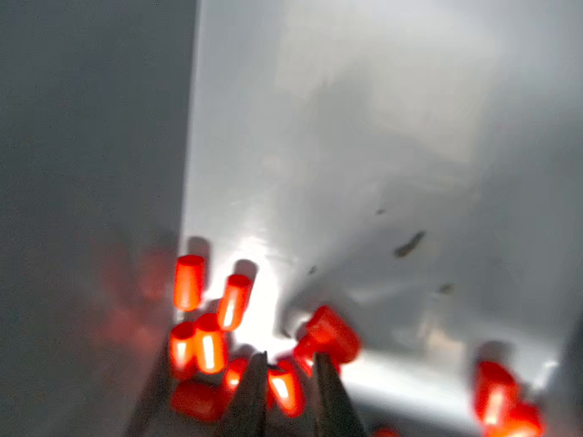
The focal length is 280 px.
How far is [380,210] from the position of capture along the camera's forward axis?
8.5 cm

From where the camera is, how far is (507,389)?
0.089m

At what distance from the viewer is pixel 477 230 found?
3.26 inches

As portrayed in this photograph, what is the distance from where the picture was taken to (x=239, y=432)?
65 mm

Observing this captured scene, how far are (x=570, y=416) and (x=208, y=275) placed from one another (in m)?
0.121

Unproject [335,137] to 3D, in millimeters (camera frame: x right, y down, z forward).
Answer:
(13, -22, 82)

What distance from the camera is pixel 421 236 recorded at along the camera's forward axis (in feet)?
0.281

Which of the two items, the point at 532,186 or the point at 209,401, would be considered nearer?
the point at 532,186

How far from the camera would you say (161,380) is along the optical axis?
11.0 centimetres

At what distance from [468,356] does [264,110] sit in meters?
0.098

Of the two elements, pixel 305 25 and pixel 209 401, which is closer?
pixel 305 25

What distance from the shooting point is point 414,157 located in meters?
0.080

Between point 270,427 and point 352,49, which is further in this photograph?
point 270,427

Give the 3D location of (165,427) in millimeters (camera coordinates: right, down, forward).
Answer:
(-47, 72, 109)

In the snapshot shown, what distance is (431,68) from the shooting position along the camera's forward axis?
0.073m

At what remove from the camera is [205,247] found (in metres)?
0.098

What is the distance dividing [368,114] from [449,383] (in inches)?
3.44

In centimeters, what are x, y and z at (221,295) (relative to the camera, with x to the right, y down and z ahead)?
(-2.5, 2.5, 10.3)

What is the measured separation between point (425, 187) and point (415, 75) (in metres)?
0.029

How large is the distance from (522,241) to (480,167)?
2.4 centimetres
